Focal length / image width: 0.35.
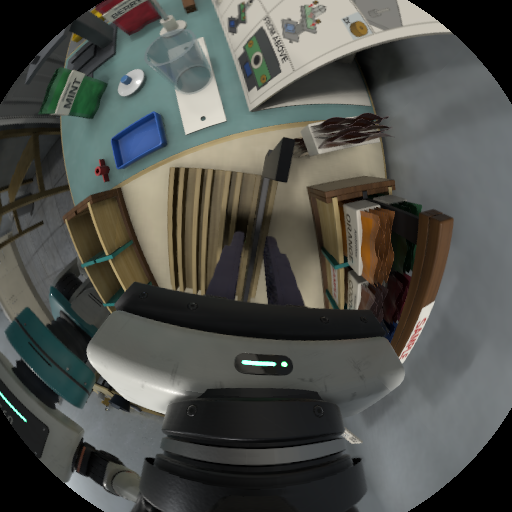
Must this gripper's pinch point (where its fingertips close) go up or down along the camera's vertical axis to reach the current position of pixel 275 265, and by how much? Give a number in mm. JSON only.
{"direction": "down", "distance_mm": 22}

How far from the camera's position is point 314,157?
0.21m

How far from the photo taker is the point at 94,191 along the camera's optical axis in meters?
0.22

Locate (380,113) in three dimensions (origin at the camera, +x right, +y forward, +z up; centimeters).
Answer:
(19.6, 16.9, 22.4)

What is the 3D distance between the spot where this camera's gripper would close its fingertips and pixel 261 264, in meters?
0.08

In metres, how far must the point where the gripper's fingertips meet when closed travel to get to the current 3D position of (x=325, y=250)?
0.11

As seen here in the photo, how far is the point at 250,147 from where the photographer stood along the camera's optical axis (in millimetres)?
211

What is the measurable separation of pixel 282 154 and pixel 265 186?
102mm

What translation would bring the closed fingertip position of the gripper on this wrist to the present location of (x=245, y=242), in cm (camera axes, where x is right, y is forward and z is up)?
(-1.2, 3.8, 0.4)

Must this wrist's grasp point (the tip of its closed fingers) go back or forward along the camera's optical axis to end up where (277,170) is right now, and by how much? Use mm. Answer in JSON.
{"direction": "back", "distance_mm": 132}

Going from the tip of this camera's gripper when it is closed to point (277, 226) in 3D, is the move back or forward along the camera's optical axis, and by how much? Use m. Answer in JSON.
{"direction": "forward", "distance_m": 0.053}

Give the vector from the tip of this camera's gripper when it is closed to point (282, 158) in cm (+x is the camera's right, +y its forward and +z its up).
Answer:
(1.5, -13.5, 3.0)

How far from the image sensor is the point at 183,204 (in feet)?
0.74

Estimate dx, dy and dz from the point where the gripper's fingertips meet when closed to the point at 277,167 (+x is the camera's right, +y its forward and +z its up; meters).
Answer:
(0.012, -0.132, 0.026)

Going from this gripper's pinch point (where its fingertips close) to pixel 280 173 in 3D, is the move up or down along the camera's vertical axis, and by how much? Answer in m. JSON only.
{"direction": "up", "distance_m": 0.024}

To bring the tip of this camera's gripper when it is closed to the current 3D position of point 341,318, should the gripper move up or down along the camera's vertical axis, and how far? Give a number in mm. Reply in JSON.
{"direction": "down", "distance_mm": 44}

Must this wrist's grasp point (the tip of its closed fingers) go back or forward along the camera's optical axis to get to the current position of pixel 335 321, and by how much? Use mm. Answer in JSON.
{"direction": "back", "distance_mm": 134}

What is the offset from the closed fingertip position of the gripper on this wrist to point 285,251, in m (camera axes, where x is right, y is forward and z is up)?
(0.049, 0.071, -0.007)
